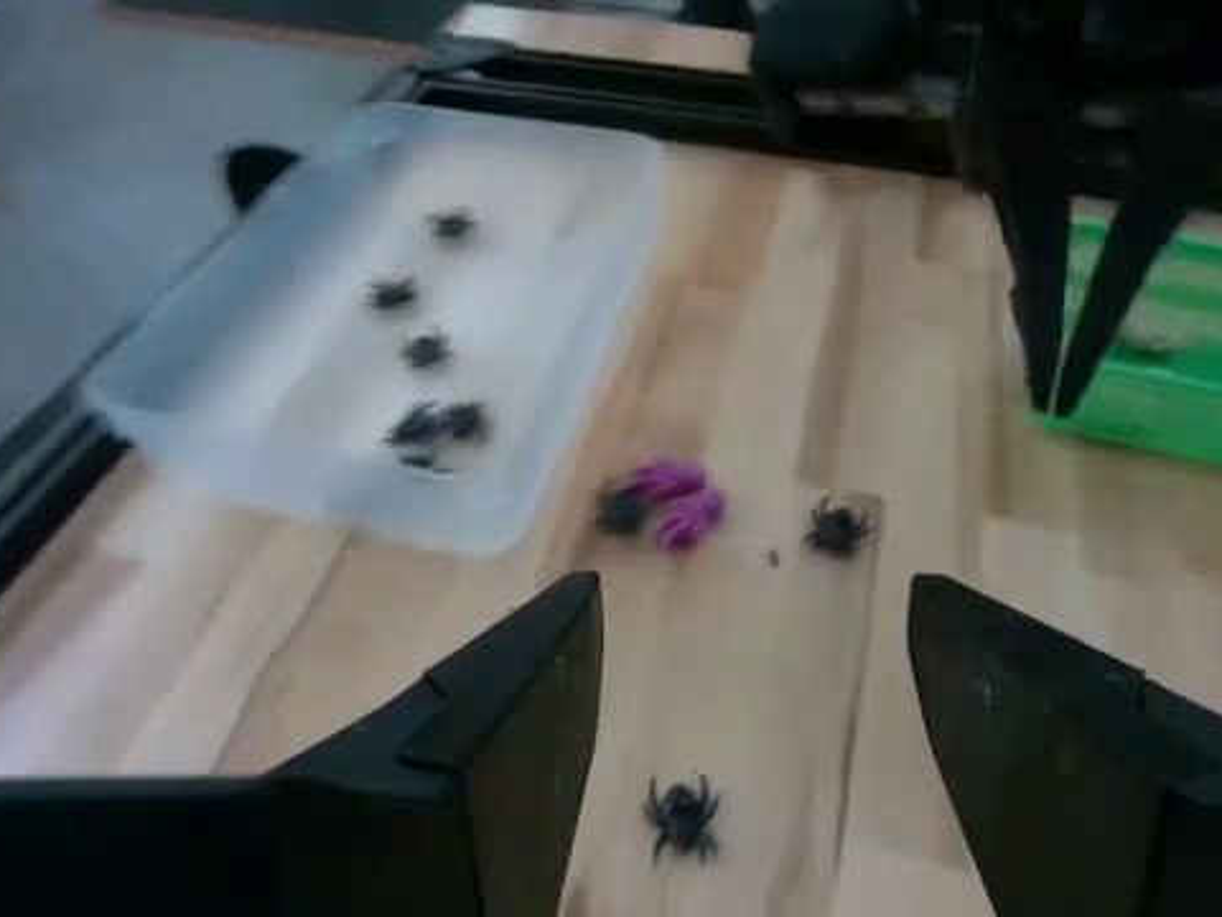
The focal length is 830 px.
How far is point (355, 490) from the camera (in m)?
0.334
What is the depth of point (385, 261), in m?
0.482
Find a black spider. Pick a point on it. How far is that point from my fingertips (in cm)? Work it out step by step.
Where the fingertips would meet: pixel (760, 610), depth ≈ 11.0 cm
Black spider: pixel (678, 813), depth ≈ 28.9 cm
Ahead = object depth − fingertip depth = 28.9 − 11.0 = 17.9 cm
Right of the fingertips ≈ -1.2 cm
Down from the fingertips ≈ 10.3 cm
Total distance = √(ahead² + right² + down²) = √(17.9² + (-1.2)² + 10.3²) = 20.7 cm
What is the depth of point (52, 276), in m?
1.811
